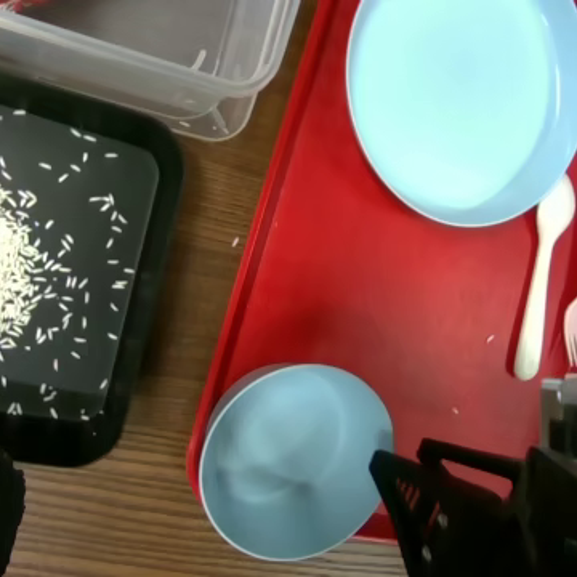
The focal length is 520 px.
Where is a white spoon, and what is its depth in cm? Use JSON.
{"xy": [555, 210], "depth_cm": 37.6}
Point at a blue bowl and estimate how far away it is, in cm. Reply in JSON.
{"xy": [467, 66], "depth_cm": 34.6}
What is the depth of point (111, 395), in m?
0.303
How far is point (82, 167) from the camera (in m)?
0.287
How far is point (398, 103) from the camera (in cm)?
33.5
